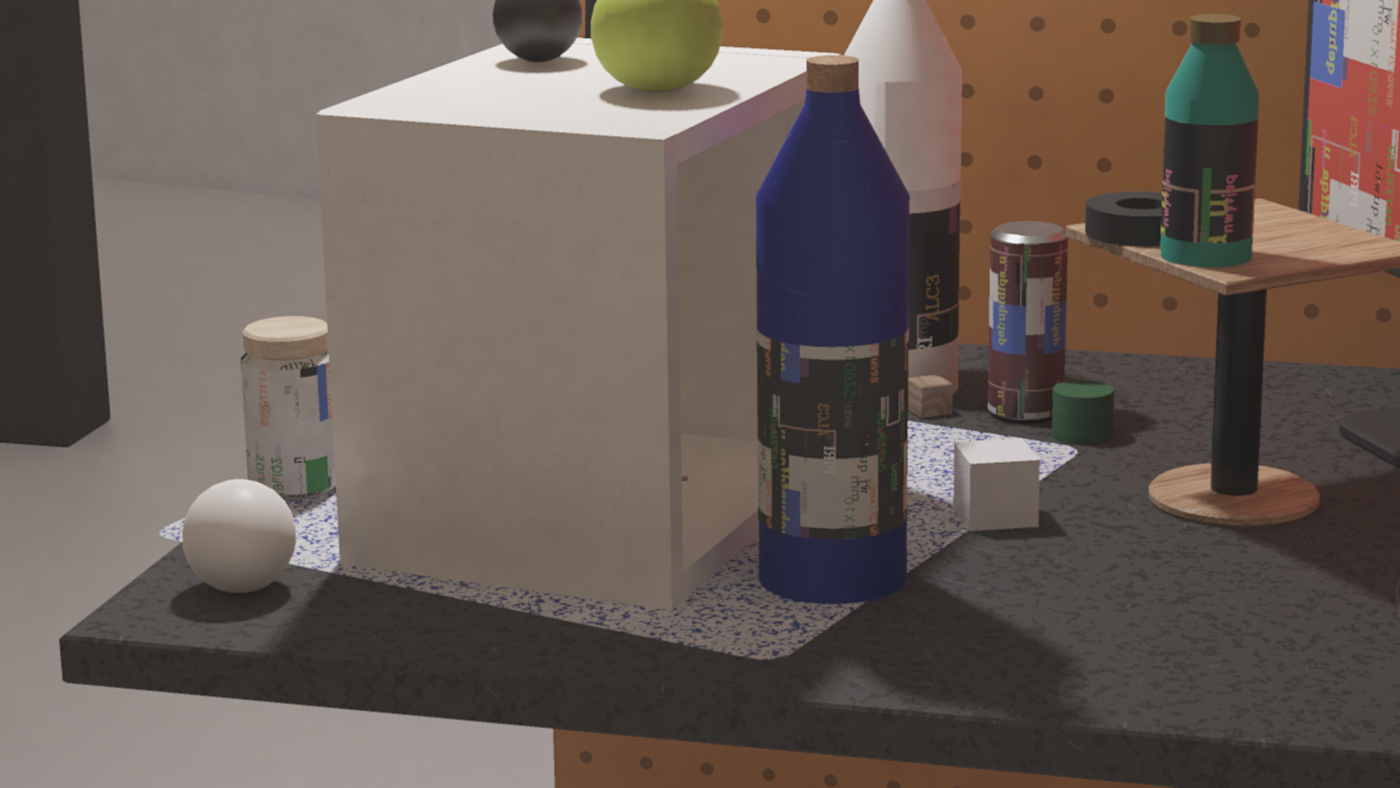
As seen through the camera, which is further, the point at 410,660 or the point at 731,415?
the point at 731,415

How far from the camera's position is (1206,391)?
2.063m

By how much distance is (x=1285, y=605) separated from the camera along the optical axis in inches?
65.13

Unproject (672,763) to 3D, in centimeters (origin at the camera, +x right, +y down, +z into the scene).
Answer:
(-2.5, 33.5, 260.1)

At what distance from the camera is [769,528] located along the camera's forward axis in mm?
1675

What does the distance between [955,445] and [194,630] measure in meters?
0.491

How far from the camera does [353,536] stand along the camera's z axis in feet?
5.682

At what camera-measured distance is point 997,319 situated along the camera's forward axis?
1.981 meters

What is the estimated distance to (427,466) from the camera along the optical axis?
169.7cm

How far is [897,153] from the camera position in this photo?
199.0cm

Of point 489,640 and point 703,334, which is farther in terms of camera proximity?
point 703,334

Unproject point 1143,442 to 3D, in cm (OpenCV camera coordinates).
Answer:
(30.1, 3.3, 195.1)

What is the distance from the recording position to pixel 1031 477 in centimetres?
177.9

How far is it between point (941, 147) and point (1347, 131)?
0.305 metres

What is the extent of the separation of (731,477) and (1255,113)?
0.402 metres

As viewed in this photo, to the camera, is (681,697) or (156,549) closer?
(681,697)

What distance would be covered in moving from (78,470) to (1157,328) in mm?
1956
